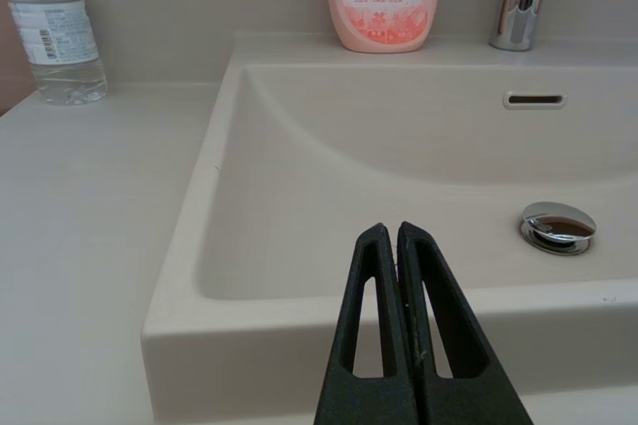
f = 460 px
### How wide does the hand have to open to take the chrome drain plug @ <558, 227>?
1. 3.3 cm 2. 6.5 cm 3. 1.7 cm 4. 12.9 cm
2.

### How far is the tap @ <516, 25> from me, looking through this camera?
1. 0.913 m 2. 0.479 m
2.

